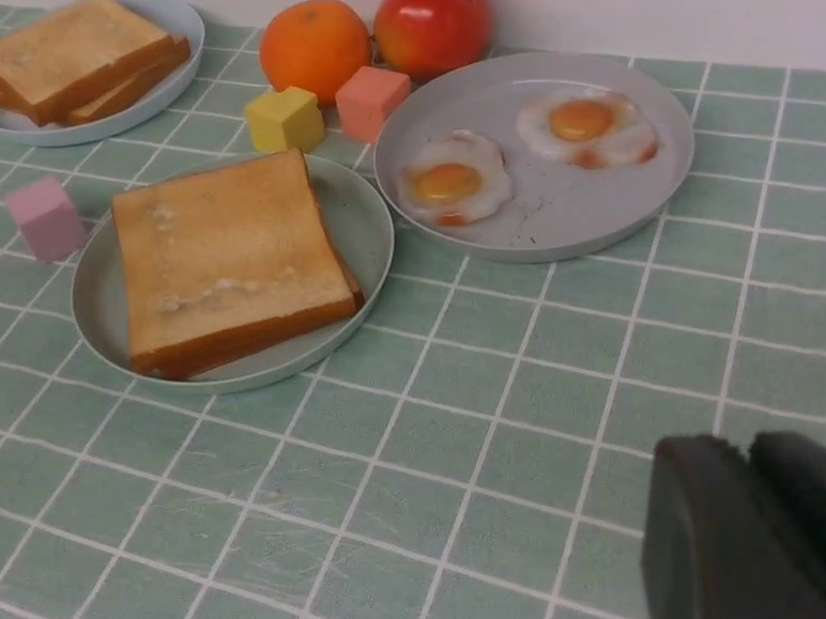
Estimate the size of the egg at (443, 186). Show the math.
True size ≈ 6.7 cm
Opposite edges: (407, 204), (503, 158)
Apparent size = √((503 − 407)² + (204 − 158)²) = 106 px
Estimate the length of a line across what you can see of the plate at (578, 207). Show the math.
True size ≈ 18.5 cm
Opposite edges: (375, 157), (692, 157)
Apparent size = 692 − 375 = 317 px
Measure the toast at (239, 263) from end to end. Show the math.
True size ≈ 11.1 cm
Opposite edges: (126, 293), (330, 240)
Apparent size = √((330 − 126)² + (293 − 240)²) = 211 px
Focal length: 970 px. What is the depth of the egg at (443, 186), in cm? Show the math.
Depth = focal length × true size / apparent size = 970 × 6.7 / 106 = 61.3 cm
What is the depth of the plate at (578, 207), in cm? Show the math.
Depth = focal length × true size / apparent size = 970 × 18.5 / 317 = 56.6 cm
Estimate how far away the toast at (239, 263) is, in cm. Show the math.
Depth = focal length × true size / apparent size = 970 × 11.1 / 211 = 51.0 cm
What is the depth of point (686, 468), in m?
0.099
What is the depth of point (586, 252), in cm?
53.0
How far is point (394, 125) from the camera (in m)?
0.615
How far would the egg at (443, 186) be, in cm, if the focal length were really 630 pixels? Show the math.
Depth = focal length × true size / apparent size = 630 × 6.7 / 106 = 39.8 cm
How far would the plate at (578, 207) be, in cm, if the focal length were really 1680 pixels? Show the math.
Depth = focal length × true size / apparent size = 1680 × 18.5 / 317 = 98.0 cm
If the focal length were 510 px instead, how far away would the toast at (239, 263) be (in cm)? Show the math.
Depth = focal length × true size / apparent size = 510 × 11.1 / 211 = 26.8 cm
